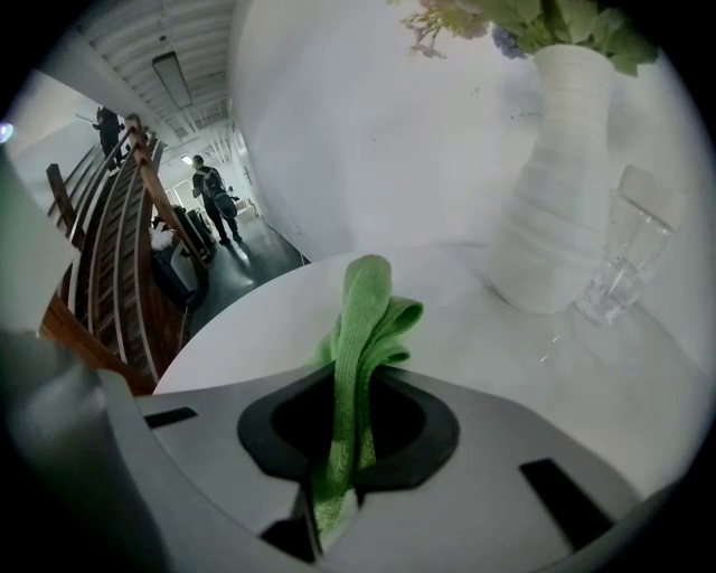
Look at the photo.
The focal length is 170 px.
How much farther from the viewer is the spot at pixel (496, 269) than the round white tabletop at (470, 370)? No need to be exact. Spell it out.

four centimetres

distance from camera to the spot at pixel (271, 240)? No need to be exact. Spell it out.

two hundred nineteen centimetres

